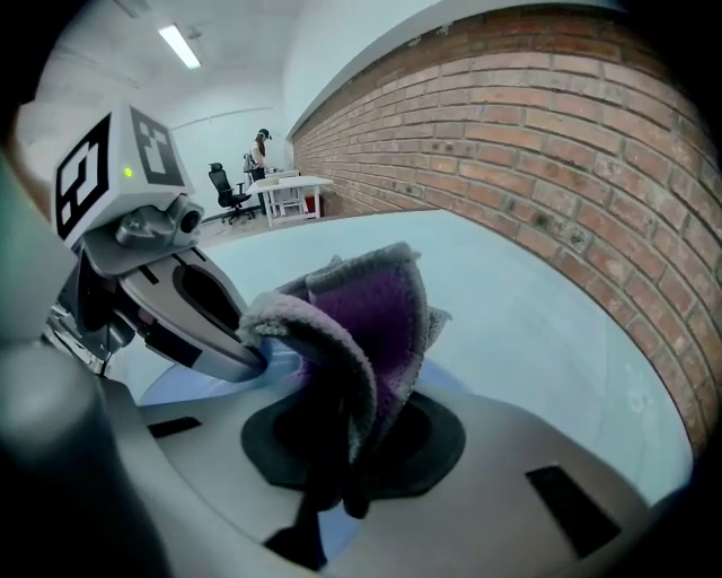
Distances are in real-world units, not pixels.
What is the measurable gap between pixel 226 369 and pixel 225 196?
3840 mm

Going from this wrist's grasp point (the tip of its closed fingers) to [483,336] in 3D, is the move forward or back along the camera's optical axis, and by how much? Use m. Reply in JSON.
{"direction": "forward", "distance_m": 0.045}

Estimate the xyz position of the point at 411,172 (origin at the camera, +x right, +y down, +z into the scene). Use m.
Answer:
(0.207, -0.459, 0.599)

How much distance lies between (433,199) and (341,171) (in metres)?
0.905

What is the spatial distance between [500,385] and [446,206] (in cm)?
56.9

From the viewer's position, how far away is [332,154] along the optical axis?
47.34 inches

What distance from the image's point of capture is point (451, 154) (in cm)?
42.5

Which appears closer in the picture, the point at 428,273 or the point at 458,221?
the point at 428,273

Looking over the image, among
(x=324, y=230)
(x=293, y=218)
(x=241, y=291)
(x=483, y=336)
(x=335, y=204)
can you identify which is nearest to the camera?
(x=483, y=336)

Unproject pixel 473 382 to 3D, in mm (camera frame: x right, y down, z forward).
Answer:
(96, 82, 118)

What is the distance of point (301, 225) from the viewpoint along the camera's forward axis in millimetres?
366

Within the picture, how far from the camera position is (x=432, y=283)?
0.217 meters

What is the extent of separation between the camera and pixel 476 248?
31.0cm

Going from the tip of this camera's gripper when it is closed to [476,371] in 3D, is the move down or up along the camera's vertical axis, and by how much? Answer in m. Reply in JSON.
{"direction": "down", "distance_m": 0.023}

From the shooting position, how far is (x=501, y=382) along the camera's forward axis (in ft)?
0.373

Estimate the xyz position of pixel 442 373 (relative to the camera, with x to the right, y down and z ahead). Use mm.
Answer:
(70, 74, 127)

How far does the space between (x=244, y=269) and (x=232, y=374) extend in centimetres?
20.1

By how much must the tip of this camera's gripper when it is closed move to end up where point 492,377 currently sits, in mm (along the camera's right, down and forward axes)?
(125, 29, 12)

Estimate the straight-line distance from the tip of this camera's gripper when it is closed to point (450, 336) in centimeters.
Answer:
10.9

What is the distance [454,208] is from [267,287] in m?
0.577

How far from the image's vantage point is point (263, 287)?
205 millimetres

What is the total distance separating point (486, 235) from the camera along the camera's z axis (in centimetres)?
37.7

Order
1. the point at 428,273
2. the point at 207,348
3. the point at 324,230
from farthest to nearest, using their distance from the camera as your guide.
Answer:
1. the point at 324,230
2. the point at 428,273
3. the point at 207,348

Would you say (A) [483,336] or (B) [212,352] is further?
(A) [483,336]

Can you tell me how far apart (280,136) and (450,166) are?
3666 mm

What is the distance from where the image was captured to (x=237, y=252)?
0.276m
